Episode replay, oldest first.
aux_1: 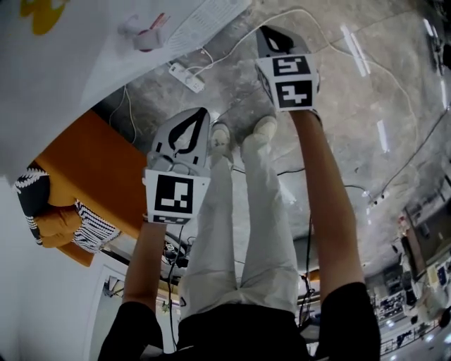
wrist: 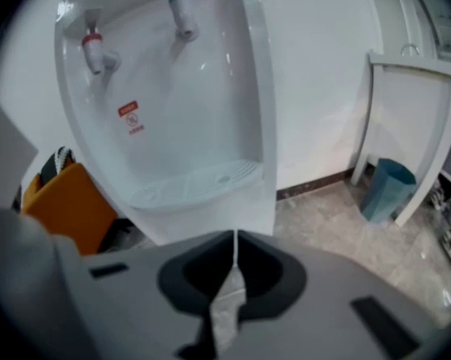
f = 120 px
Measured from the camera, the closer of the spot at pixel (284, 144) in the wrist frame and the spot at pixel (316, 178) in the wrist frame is the spot at pixel (284, 144) in the wrist frame.
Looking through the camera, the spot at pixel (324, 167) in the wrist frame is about 55.6 cm away.
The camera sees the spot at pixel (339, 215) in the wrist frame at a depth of 48.5 cm.
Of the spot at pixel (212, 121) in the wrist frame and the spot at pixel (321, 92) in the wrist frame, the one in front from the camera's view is the spot at pixel (212, 121) in the wrist frame.
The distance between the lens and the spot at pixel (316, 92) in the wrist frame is 33.2 cm.
